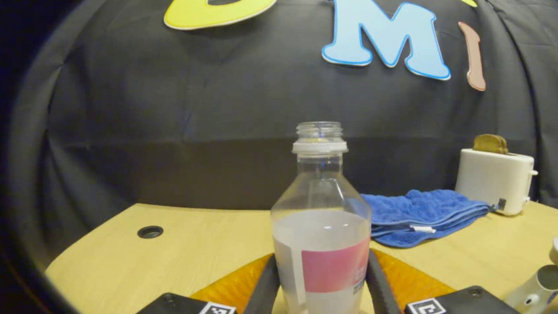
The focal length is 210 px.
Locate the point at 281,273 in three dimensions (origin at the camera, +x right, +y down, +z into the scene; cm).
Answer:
(-0.2, 8.0, 11.0)

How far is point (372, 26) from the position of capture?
0.395 metres

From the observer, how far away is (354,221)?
0.097m

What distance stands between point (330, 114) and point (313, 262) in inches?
14.99

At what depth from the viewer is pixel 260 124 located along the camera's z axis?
16.53 inches

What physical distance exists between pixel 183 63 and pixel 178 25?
14.0cm

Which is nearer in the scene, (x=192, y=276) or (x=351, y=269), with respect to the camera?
(x=351, y=269)

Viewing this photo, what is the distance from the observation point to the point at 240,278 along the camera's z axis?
0.100 m

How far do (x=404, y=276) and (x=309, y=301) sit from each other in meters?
0.059

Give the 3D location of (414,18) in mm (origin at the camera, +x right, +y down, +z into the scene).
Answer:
(369, -484, 390)

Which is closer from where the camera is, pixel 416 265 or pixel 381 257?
pixel 381 257

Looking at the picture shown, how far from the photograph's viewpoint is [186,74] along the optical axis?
1.316 ft

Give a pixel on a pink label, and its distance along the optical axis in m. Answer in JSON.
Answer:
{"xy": [321, 250], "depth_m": 0.091}

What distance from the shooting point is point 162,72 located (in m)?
0.397

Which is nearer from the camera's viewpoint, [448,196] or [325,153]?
[325,153]

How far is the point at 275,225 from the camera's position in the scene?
4.31 inches

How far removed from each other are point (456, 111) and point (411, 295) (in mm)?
625

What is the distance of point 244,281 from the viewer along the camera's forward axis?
98mm

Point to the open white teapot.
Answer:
[535, 289]
